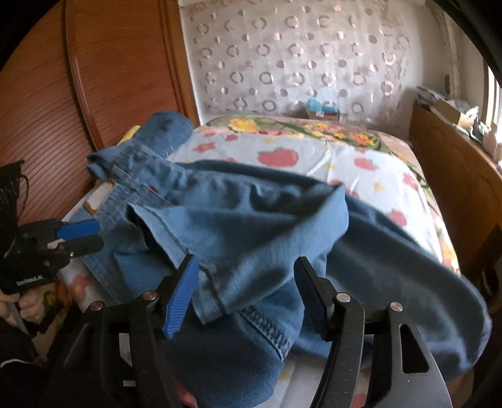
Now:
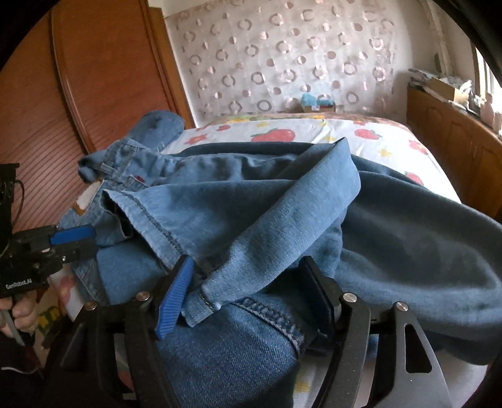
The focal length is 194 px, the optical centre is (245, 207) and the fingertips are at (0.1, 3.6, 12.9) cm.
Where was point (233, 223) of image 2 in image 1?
[243, 245]
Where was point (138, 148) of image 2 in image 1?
[151, 156]
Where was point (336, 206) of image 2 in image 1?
[327, 241]
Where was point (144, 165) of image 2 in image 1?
[156, 174]
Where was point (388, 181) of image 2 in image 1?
[372, 226]
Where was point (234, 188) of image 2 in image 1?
[244, 218]
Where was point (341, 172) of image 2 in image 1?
[334, 214]
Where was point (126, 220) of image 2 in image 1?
[149, 234]
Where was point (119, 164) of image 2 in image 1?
[132, 170]
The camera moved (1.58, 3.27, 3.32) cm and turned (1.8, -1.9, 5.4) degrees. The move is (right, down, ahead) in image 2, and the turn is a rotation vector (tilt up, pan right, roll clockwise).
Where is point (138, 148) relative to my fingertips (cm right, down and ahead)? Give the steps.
Same point in image 1: (151, 156)
Lens distortion: too large to triangulate
Depth ≈ 26.3 cm
Right of the camera ≈ -17.1 cm
Down from the camera ≈ -9.4 cm
From the fingertips = (right, down, depth) - fingertips = (-17.1, -9.4, 26.3) - (0.1, 3.6, 12.9) = (-17.2, -13.0, 13.4) cm
Between the fingers? no
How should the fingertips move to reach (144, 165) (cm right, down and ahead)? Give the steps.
Same point in image 1: (156, 174)
Lens distortion: too large to triangulate
Depth ≈ 25.7 cm
Right of the camera ≈ -15.2 cm
Down from the camera ≈ -6.4 cm
From the fingertips = (right, down, depth) - fingertips = (-15.2, -6.4, 25.7) - (0.1, 3.6, 12.9) = (-15.3, -10.0, 12.8) cm
Between the fingers? no
